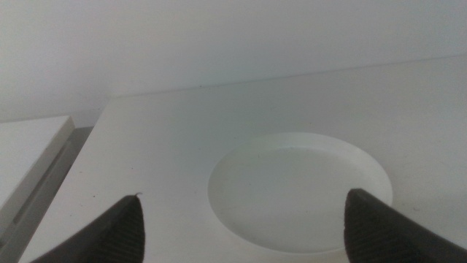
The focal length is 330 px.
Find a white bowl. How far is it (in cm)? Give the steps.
Position in the image: (299, 191)
Edge pixels: (207, 193), (392, 193)
Size in pixels = 392 − 207 = 185 px
Physical size ≈ 17.8 cm
Distance = focal length × physical size ÷ size in pixels = 330 × 17.8 ÷ 185 = 31.8 cm
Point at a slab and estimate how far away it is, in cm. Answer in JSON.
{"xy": [30, 153], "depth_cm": 46.8}
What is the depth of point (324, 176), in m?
0.363
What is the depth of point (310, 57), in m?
0.604
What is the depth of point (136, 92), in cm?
61.4
